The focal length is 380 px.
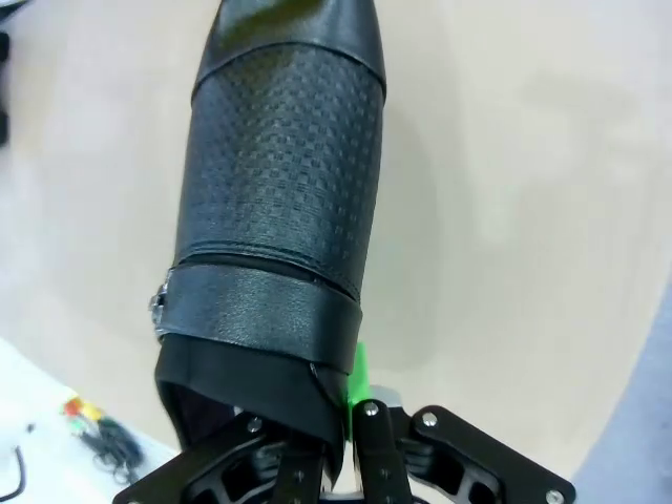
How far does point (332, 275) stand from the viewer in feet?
0.359

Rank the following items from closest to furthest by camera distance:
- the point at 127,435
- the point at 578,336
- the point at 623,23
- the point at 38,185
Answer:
the point at 623,23 → the point at 578,336 → the point at 38,185 → the point at 127,435

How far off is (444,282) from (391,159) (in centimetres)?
9.1

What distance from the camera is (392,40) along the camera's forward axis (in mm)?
210

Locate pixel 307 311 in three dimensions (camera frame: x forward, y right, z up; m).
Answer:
(0.102, -0.008, -0.014)

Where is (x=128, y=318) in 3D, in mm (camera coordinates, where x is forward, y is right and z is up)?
(378, -231, -65)

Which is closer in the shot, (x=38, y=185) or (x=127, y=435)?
(x=38, y=185)

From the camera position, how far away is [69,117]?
318 mm

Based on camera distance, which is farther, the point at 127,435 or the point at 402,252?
the point at 127,435

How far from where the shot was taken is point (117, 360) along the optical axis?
0.416 m

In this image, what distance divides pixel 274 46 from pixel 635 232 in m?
0.241

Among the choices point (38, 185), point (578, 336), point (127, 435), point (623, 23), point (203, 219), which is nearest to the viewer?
point (203, 219)

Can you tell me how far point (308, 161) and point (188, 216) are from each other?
41 millimetres

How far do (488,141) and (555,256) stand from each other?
0.088 metres

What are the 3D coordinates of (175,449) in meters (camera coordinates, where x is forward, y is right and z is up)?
(0.443, -0.218, -0.258)

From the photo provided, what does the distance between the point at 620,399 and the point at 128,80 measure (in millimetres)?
501

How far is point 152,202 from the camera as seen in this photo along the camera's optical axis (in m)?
0.312

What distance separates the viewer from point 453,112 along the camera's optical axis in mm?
215

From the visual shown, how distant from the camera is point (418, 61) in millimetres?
211

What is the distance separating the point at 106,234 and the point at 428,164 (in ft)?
1.057

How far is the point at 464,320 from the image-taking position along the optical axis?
25.7 centimetres

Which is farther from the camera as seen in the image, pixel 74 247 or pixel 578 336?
pixel 74 247

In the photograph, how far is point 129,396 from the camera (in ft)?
1.428
